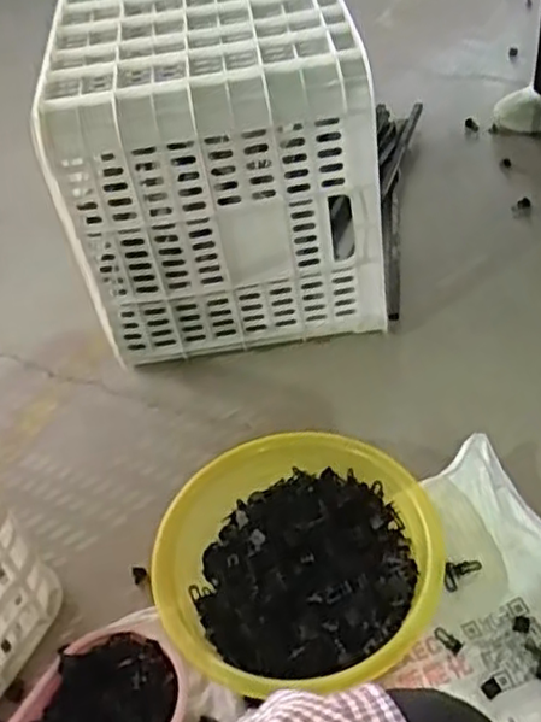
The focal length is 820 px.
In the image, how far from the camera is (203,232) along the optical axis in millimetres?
1036

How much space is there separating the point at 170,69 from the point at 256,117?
171 mm

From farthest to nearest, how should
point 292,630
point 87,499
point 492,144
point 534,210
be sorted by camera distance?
point 492,144 > point 534,210 > point 87,499 > point 292,630

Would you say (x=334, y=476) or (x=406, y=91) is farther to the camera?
(x=406, y=91)

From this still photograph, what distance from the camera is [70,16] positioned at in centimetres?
119.6

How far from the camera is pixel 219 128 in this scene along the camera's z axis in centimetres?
94.9

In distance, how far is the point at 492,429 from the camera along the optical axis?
1103 mm

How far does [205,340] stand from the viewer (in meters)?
1.183

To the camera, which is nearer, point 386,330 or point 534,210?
point 386,330

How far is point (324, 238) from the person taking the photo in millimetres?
1072

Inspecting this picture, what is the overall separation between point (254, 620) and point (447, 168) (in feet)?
3.256

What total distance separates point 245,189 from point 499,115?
0.801 metres

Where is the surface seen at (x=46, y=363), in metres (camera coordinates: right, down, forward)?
(-0.341, 0.003, 1.267)

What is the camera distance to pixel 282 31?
108.5cm

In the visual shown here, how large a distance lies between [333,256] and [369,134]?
0.579ft

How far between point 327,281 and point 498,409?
11.62 inches

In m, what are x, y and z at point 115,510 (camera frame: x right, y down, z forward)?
(-0.195, 0.188, 1.049)

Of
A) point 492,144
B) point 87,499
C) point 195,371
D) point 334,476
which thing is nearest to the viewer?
point 334,476

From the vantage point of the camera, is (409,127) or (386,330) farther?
(409,127)

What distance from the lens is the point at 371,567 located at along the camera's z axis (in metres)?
0.893

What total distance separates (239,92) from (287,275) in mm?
253

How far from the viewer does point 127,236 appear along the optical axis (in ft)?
3.401

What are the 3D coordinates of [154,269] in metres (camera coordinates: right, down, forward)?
(-0.151, -0.120, 1.078)
